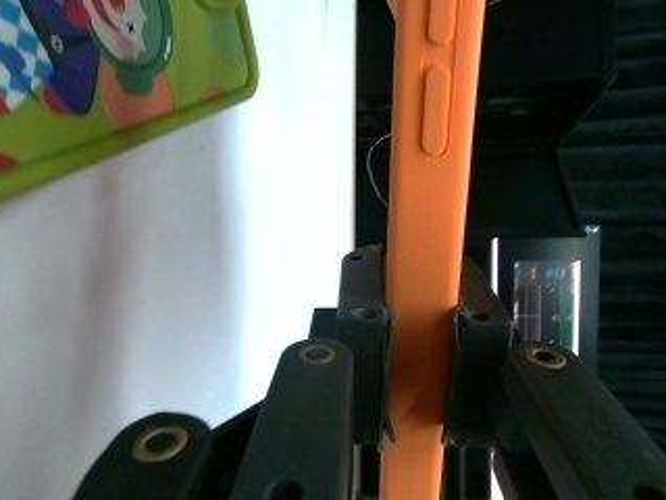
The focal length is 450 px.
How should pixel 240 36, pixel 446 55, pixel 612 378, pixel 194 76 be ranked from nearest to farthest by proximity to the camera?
1. pixel 446 55
2. pixel 194 76
3. pixel 240 36
4. pixel 612 378

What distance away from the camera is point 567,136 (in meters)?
1.715

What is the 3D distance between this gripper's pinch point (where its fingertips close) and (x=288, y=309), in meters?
0.163

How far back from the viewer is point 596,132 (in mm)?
1806

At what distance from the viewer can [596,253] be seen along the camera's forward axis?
4.938 feet

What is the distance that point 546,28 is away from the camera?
131.8 cm

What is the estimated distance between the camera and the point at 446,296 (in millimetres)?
78

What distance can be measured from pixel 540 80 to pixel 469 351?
150.2 centimetres

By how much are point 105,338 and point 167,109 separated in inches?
2.82

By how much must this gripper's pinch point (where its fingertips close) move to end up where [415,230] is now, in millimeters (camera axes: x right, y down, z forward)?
(-2, -10, -36)

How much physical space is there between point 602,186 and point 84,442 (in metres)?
2.096

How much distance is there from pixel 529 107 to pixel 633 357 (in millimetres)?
1151

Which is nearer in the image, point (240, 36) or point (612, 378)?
point (240, 36)

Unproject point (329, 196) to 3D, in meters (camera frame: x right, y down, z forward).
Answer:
(-0.002, -0.041, 0.352)

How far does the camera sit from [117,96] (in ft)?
0.406

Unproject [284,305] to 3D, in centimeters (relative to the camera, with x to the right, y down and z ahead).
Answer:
(-2.8, 3.2, 26.3)

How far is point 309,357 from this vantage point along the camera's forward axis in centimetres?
7.1

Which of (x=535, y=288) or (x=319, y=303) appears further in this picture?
(x=535, y=288)

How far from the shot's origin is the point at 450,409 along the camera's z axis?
0.257 feet

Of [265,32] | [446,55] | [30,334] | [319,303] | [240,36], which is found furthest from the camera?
[319,303]

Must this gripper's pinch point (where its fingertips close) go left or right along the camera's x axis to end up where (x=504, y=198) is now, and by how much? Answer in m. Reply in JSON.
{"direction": "right", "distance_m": 0.647}

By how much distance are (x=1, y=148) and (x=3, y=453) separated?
6.7 centimetres

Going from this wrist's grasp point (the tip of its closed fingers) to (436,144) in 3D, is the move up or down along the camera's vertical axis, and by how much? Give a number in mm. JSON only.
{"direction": "up", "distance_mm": 23}

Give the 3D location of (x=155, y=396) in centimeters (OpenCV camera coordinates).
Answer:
(-5.9, 4.9, 15.5)

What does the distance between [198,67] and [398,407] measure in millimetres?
134

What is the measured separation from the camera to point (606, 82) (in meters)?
1.296

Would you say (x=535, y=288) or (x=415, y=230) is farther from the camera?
(x=535, y=288)
